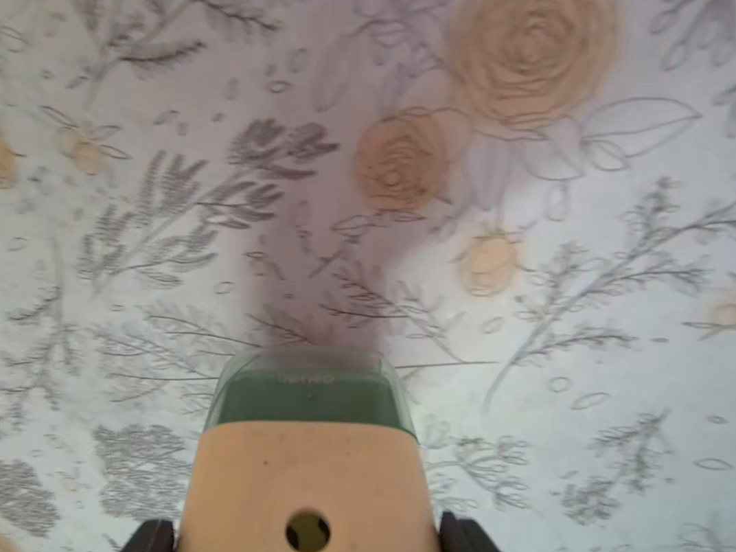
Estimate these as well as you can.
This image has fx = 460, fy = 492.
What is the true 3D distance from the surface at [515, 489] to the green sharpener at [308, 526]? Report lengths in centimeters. around 11.2 cm
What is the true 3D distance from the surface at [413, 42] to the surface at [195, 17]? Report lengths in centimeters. around 6.2 cm
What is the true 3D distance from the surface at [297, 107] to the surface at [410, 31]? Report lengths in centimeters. around 3.6 cm
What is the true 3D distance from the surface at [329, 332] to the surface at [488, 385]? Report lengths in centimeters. around 5.8 cm
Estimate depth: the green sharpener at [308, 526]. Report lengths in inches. around 3.9 in
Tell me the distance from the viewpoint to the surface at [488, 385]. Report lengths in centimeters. around 16.8 cm
